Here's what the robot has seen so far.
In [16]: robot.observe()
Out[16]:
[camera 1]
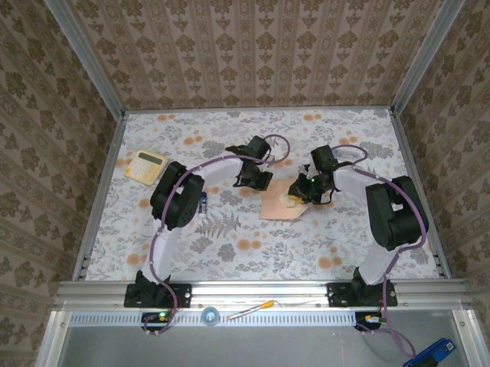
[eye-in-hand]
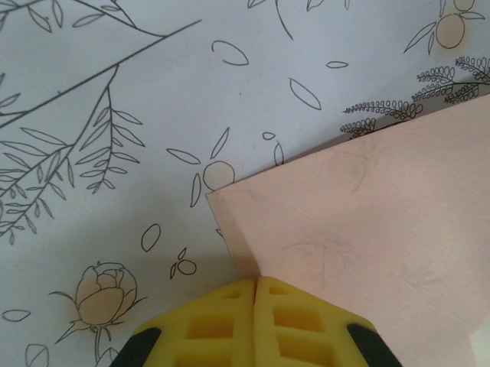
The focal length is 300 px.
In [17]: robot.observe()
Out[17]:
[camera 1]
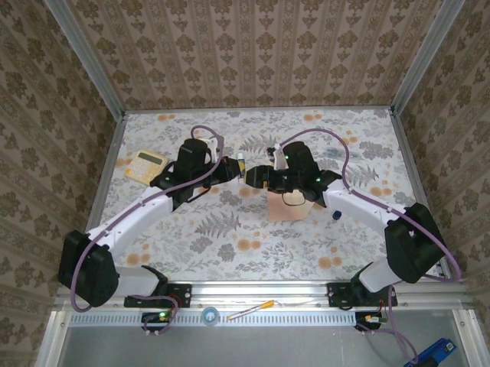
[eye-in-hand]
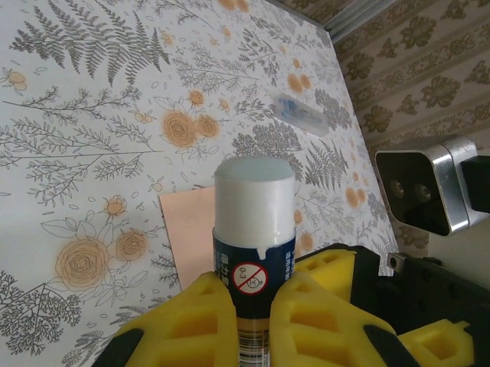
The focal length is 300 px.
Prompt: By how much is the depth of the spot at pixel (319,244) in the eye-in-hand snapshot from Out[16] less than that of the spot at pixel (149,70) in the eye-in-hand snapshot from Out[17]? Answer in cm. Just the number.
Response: 24.3

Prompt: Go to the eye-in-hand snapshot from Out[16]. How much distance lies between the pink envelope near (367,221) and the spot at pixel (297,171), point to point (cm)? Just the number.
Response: 3.1

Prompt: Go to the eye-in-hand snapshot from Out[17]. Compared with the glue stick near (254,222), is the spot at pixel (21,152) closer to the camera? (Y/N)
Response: N

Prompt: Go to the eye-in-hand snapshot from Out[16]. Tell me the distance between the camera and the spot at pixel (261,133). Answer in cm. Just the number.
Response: 8.7

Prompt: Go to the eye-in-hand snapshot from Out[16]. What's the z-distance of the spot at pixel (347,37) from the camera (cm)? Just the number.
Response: 8.9

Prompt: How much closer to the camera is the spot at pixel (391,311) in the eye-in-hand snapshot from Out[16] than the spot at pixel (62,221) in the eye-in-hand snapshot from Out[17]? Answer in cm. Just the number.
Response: 13.8

